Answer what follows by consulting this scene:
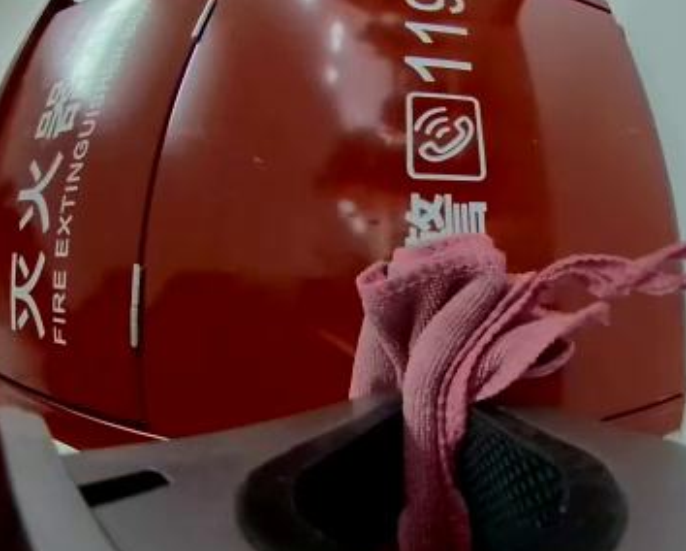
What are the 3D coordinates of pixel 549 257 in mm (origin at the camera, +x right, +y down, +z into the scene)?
(92, -7, 110)

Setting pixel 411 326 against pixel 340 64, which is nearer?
pixel 411 326

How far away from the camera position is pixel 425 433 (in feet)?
0.299

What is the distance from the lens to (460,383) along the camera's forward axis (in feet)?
0.293

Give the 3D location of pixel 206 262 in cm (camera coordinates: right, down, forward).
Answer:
(-6.1, -0.5, 13.2)

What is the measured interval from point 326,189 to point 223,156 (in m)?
0.054

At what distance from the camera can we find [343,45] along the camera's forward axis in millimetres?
132

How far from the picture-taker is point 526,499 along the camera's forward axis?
56 mm

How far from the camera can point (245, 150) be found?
13.4 centimetres

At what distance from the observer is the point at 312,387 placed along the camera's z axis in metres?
0.122

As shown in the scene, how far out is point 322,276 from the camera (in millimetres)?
124

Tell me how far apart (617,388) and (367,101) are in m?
0.191

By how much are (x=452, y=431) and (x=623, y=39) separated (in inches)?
11.09

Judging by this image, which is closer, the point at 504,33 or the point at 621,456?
the point at 621,456

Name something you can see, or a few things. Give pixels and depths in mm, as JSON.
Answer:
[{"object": "pink cloth", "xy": [440, 319], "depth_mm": 94}]

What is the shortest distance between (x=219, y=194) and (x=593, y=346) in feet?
0.621

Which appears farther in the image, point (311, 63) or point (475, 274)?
point (311, 63)

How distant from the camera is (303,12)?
0.138 metres
